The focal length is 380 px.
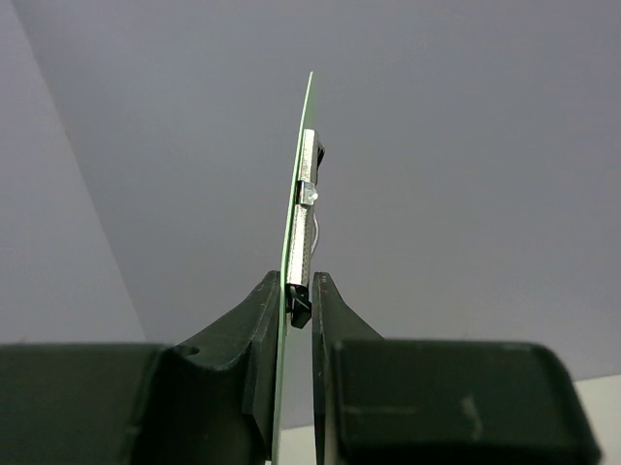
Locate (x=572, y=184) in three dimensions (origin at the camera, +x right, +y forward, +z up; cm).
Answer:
(45.3, 65.4, 9.2)

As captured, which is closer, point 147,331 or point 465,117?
point 465,117

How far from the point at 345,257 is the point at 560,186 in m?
0.393

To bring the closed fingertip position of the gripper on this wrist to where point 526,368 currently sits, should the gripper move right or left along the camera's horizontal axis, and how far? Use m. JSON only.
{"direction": "right", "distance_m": 0.025}

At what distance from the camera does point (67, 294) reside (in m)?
0.496

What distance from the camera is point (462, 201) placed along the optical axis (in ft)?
2.122

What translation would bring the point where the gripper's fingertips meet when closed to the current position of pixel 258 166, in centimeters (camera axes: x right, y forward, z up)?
(-7.8, 43.6, 12.6)

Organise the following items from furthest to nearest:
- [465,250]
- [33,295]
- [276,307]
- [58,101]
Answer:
[465,250] → [58,101] → [33,295] → [276,307]

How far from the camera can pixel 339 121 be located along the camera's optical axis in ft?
1.867

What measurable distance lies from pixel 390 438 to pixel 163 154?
0.599 metres

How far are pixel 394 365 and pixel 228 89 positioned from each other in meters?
0.564

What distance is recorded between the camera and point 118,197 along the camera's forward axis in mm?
583

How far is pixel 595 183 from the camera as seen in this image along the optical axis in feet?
2.158

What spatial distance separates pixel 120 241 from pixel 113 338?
15.4 centimetres

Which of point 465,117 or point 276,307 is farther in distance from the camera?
point 465,117

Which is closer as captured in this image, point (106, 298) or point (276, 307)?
point (276, 307)

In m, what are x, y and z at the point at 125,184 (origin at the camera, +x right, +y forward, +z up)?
(-0.287, 0.576, 0.081)

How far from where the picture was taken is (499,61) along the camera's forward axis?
557mm

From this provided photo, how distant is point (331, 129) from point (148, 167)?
281 millimetres

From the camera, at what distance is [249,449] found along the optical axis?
0.079m

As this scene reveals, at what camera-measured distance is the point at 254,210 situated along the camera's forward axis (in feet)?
2.019

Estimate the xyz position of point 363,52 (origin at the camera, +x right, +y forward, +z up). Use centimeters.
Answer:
(7.1, 53.3, 26.1)

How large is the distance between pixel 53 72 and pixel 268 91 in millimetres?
289

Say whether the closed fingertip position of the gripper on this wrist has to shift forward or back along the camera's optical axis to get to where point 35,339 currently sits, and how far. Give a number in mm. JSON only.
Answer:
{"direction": "forward", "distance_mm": 276}

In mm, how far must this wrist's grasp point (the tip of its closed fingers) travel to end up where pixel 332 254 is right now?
515

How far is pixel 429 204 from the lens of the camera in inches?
25.31

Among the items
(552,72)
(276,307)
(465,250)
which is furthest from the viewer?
(465,250)
